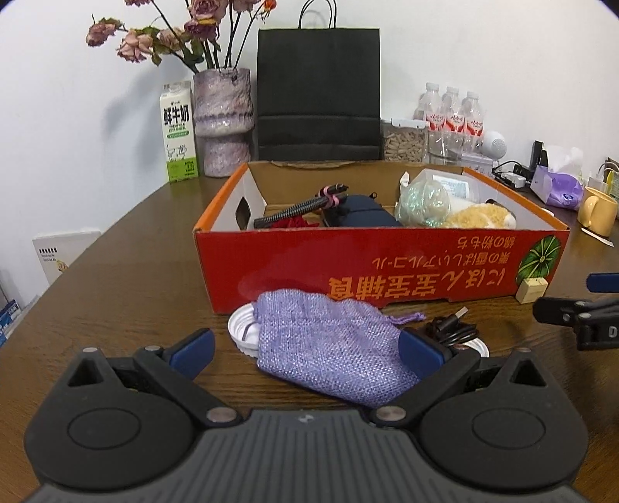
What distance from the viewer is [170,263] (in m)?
0.289

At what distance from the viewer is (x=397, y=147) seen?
1.896 ft

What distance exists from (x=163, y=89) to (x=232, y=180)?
46.2 cm

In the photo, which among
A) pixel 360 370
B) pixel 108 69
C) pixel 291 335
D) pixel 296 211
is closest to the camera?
pixel 360 370

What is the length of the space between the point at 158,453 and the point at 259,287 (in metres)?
0.161

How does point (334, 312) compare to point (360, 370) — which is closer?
point (360, 370)

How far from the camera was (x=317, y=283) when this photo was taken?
20.0 cm

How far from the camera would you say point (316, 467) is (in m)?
0.044

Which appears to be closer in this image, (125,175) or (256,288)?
(256,288)

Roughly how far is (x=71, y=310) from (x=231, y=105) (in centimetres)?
48.2

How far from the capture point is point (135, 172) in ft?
2.263

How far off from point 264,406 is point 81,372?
107 millimetres

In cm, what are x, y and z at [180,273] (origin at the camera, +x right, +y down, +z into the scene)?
(-12.8, 1.4, 27.1)

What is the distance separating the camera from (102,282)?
0.257m

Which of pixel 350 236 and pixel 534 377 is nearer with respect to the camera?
pixel 534 377

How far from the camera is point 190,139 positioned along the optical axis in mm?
572

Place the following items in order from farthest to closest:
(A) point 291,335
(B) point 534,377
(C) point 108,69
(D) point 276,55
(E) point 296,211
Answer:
(C) point 108,69 > (D) point 276,55 > (E) point 296,211 > (A) point 291,335 > (B) point 534,377

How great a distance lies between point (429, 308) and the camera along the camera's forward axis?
0.717 ft

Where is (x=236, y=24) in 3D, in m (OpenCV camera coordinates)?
(-0.138, -0.455, 0.410)

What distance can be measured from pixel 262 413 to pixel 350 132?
588 millimetres

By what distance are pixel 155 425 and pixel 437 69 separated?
82.1cm

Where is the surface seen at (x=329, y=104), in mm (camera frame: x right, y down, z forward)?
(46, -316, 530)

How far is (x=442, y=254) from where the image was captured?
191 millimetres
